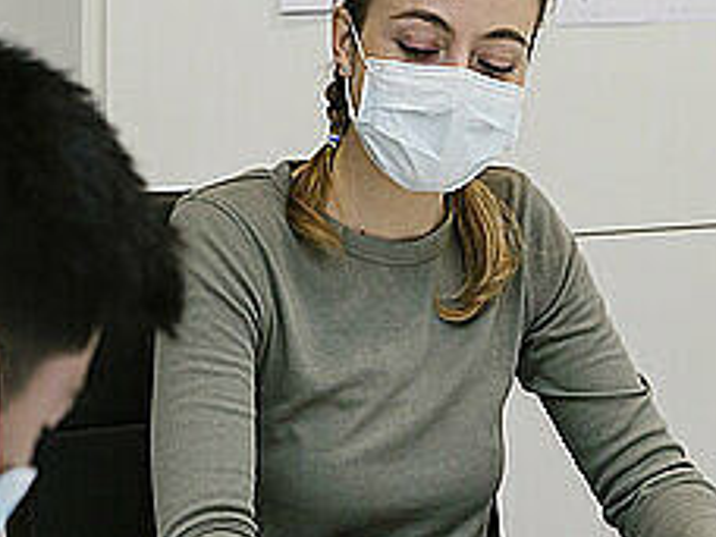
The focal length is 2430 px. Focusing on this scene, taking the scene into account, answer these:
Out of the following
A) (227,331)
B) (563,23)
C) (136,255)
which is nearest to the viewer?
(136,255)

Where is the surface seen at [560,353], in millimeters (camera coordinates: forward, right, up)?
(2369, 198, -83)

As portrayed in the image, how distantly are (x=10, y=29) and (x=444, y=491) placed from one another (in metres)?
1.14

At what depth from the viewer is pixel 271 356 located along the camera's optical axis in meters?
2.24

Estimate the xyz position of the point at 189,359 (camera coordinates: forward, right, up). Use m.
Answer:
(2.13, -0.15, -0.08)

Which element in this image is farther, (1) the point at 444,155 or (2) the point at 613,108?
(2) the point at 613,108

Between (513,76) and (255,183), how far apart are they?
27 cm

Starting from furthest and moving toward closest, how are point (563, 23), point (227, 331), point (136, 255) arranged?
point (563, 23)
point (227, 331)
point (136, 255)

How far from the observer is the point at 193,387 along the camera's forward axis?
212 cm

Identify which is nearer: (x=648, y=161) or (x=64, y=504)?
(x=64, y=504)

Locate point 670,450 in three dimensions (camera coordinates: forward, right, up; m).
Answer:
(2.32, 0.30, -0.17)

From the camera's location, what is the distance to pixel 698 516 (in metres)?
2.20

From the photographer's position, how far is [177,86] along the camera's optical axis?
302cm

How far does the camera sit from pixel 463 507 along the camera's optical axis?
232 centimetres

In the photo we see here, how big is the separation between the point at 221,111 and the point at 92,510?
95 centimetres

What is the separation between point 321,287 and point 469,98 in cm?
22

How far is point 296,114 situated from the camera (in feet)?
10.1

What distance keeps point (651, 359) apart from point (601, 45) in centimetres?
44

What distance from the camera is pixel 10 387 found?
3.88ft

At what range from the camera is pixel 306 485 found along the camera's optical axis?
2.25 meters

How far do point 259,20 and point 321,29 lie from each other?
95 mm

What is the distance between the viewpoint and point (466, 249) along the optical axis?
2.34 metres

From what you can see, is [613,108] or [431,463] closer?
[431,463]
